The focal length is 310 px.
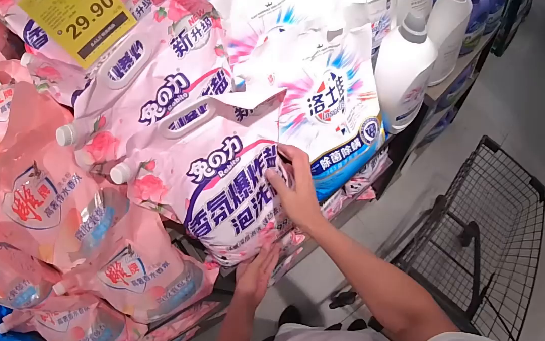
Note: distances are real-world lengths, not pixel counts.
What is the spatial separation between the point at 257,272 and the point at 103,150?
389 mm

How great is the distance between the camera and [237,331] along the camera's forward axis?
0.521 meters

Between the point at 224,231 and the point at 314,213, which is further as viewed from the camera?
the point at 224,231

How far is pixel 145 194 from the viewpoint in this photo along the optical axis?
19.97 inches

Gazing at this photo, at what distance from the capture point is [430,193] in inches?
65.11

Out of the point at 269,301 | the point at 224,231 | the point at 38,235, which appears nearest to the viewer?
the point at 38,235

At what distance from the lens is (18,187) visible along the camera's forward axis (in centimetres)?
36.9

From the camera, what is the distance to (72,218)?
439 millimetres

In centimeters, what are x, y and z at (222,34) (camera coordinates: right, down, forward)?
(-7.9, -24.4, 51.3)

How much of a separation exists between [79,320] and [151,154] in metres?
0.438

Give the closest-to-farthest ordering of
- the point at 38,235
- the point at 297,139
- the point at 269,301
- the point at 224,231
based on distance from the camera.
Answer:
1. the point at 38,235
2. the point at 224,231
3. the point at 297,139
4. the point at 269,301

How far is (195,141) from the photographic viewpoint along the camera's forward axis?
1.665 ft

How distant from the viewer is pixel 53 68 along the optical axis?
1.486ft

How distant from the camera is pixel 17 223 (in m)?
0.371

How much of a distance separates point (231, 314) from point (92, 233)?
300mm

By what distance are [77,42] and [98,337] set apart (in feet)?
2.097

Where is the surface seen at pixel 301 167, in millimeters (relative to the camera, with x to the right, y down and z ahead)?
(51, -6, 551)

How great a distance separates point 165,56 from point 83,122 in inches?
6.80

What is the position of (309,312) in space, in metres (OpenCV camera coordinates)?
(0.215, 0.699, 1.439)

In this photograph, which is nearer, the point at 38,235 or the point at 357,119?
the point at 38,235

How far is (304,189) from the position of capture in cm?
53.7

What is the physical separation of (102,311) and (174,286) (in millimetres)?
200

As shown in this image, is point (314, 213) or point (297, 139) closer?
point (314, 213)
